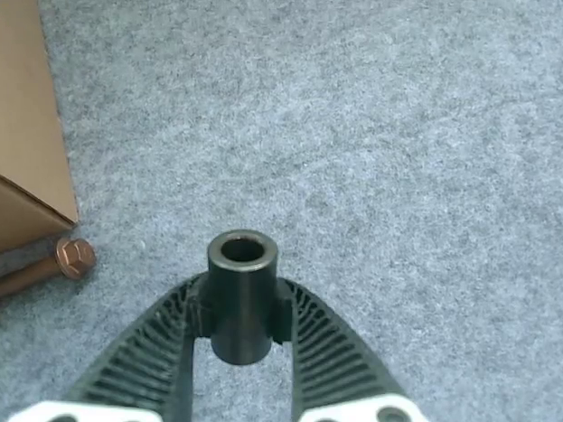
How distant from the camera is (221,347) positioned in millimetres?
119

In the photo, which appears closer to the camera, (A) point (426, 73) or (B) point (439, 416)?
(B) point (439, 416)

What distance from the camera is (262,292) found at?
0.111 m

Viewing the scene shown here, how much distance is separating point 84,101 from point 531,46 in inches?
9.87

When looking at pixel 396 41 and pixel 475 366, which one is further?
pixel 396 41

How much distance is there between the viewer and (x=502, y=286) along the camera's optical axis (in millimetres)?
175

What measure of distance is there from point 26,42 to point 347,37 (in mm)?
177

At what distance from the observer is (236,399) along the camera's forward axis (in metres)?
0.169

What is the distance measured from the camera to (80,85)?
0.242m

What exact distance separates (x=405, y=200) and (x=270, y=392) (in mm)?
106

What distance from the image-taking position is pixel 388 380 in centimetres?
8.6

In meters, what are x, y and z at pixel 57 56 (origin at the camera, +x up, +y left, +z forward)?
(0.095, 0.137, 0.254)

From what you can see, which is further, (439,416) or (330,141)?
(330,141)

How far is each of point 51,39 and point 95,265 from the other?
15.9cm

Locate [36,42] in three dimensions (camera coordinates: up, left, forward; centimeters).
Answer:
(9.9, 14.3, 24.1)

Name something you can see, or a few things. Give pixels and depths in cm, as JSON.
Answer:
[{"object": "black sleeve", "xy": [240, 268], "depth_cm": 10.5}]

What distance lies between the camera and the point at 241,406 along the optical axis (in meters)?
0.168

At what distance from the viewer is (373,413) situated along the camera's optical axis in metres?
0.075
